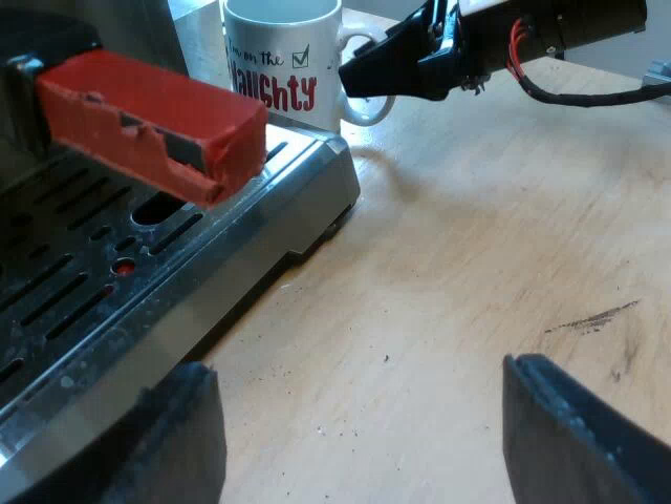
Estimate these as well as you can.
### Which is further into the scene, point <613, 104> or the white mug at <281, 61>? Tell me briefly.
Point <613, 104>.

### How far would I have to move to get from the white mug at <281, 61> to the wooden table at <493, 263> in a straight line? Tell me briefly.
Straight line: 19.1 cm.

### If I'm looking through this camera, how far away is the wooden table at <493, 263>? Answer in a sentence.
I'd say 38.5 cm.

